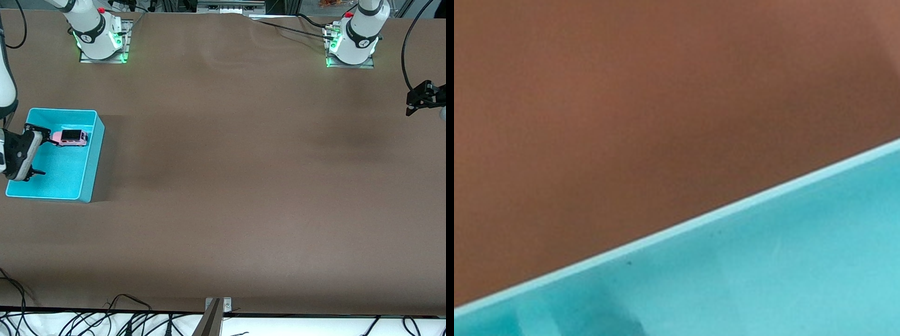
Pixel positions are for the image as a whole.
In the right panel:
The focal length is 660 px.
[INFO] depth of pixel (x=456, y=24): 46 centimeters
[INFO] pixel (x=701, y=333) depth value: 42 centimeters
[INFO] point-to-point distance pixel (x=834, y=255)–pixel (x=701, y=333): 10 centimeters
